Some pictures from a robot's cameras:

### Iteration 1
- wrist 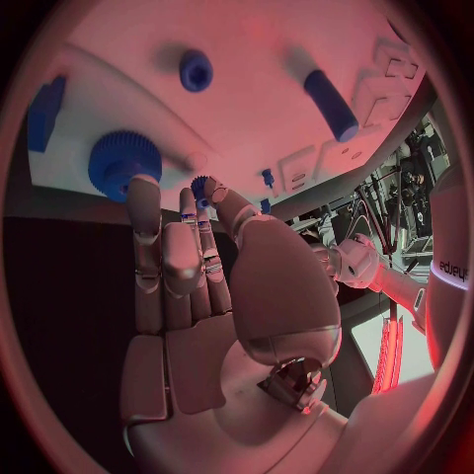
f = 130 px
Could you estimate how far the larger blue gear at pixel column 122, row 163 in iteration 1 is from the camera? Roughly 6.6 centimetres
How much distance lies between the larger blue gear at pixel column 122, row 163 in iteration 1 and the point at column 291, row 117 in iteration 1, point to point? Roughly 13.2 centimetres

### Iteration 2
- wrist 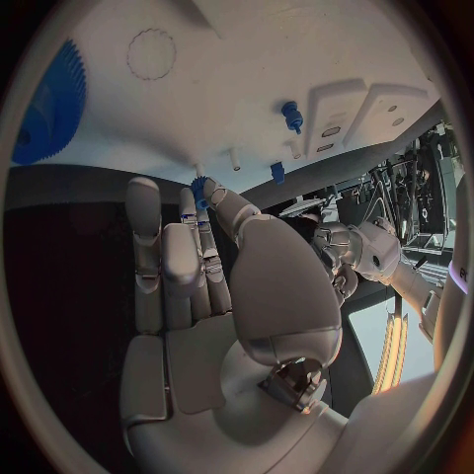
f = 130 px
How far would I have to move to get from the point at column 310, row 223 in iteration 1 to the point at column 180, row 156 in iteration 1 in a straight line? Roughly 166.0 centimetres
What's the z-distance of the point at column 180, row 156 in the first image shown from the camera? Roughly 10.4 centimetres
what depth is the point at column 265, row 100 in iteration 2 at Roughly 7.6 centimetres
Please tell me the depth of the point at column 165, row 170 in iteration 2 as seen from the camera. Roughly 12.1 centimetres
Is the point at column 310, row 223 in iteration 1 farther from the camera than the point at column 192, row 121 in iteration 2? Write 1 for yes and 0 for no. 1
